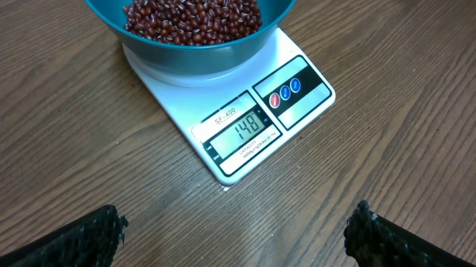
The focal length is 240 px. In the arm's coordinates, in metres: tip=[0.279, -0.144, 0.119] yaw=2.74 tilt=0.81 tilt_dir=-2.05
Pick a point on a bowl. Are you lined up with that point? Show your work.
Bowl: at (186, 60)
Spot straight below the gripper: (226, 220)
Error right in the picture ≈ -0.034 m
Error up in the picture ≈ 0.105 m
Picture right, in the arm's axes = (cos(yaw), sin(yaw)) = (cos(2.74), sin(2.74)) = (-0.920, 0.391)
Picture up, in the arm's axes = (-sin(yaw), cos(yaw)) = (-0.391, -0.920)
Move = error right * picture right + error up * picture up = -0.034 * (-0.920, 0.391) + 0.105 * (-0.391, -0.920) = (-0.010, -0.110) m
Goal = tip + move = (0.279, -0.144) + (-0.010, -0.110) = (0.269, -0.254) m
Length of the move = sqrt((-0.010)^2 + (-0.110)^2) = 0.110 m
Lined up (within 0.02 m)? 0.110 >= 0.02, so no
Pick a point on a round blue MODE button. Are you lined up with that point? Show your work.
Round blue MODE button: at (294, 81)
Spot straight below the gripper: (226, 220)
Error right in the picture ≈ 0.066 m
Error up in the picture ≈ 0.134 m
Picture right, in the arm's axes = (cos(yaw), sin(yaw)) = (cos(2.74), sin(2.74)) = (-0.920, 0.391)
Picture up, in the arm's axes = (-sin(yaw), cos(yaw)) = (-0.391, -0.920)
Move = error right * picture right + error up * picture up = 0.066 * (-0.920, 0.391) + 0.134 * (-0.391, -0.920) = (-0.113, -0.097) m
Goal = tip + move = (0.279, -0.144) + (-0.113, -0.097) = (0.166, -0.241) m
Length of the move = sqrt((-0.113)^2 + (-0.097)^2) = 0.149 m
Lined up (within 0.02 m)? 0.149 >= 0.02, so no
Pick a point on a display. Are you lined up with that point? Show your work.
Display: at (245, 128)
Spot straight below the gripper: (226, 220)
Error right in the picture ≈ 0.015 m
Error up in the picture ≈ 0.081 m
Picture right, in the arm's axes = (cos(yaw), sin(yaw)) = (cos(2.74), sin(2.74)) = (-0.920, 0.391)
Picture up, in the arm's axes = (-sin(yaw), cos(yaw)) = (-0.391, -0.920)
Move = error right * picture right + error up * picture up = 0.015 * (-0.920, 0.391) + 0.081 * (-0.391, -0.920) = (-0.045, -0.069) m
Goal = tip + move = (0.279, -0.144) + (-0.045, -0.069) = (0.234, -0.213) m
Length of the move = sqrt((-0.045)^2 + (-0.069)^2) = 0.082 m
Lined up (within 0.02 m)? 0.082 >= 0.02, so no
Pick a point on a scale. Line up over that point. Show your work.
Scale: at (239, 110)
Spot straight below the gripper: (226, 220)
Error right in the picture ≈ 0.009 m
Error up in the picture ≈ 0.099 m
Picture right, in the arm's axes = (cos(yaw), sin(yaw)) = (cos(2.74), sin(2.74)) = (-0.920, 0.391)
Picture up, in the arm's axes = (-sin(yaw), cos(yaw)) = (-0.391, -0.920)
Move = error right * picture right + error up * picture up = 0.009 * (-0.920, 0.391) + 0.099 * (-0.391, -0.920) = (-0.047, -0.088) m
Goal = tip + move = (0.279, -0.144) + (-0.047, -0.088) = (0.232, -0.232) m
Length of the move = sqrt((-0.047)^2 + (-0.088)^2) = 0.100 m
Lined up already (within 0.02 m)? 0.100 >= 0.02, so no
